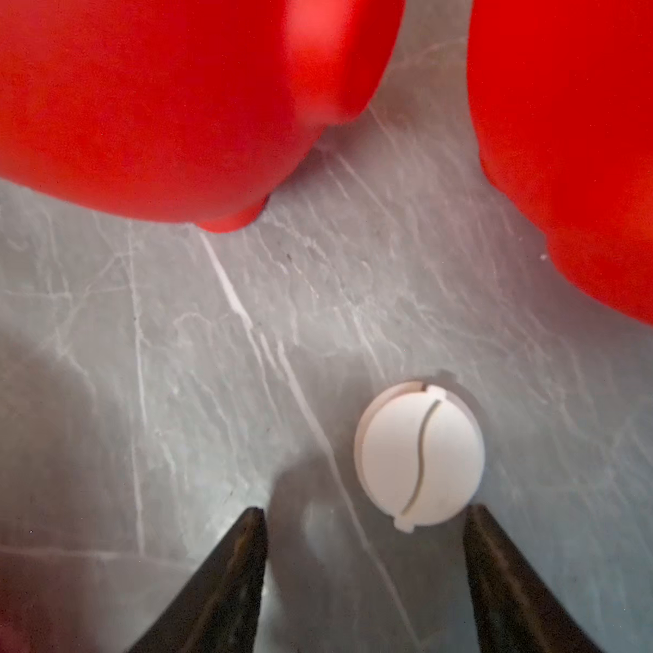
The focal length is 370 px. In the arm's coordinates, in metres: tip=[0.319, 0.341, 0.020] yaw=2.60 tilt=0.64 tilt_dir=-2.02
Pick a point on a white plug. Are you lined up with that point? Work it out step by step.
White plug: pixel (419, 455)
Where the gripper would land, going straight down: (370, 520)
Gap right in the image ≈ 0.013 m
Gap up in the image ≈ 0.017 m
Image right, in the arm's axes = (cos(yaw), sin(yaw)) = (cos(2.60), sin(2.60)) = (-0.857, 0.516)
Image up, in the arm's axes = (-sin(yaw), cos(yaw)) = (-0.516, -0.857)
Move = gap right * image right + gap up * image up = 0.013 * (-0.857, 0.516) + 0.017 * (-0.516, -0.857) = (-0.020, -0.008) m
Goal = tip + move = (0.319, 0.341) + (-0.020, -0.008) = (0.299, 0.333) m
Distance to move = sqrt((-0.020)^2 + (-0.008)^2) = 0.022 m
Lined up (within 0.02 m)? 0.022 >= 0.02, so no
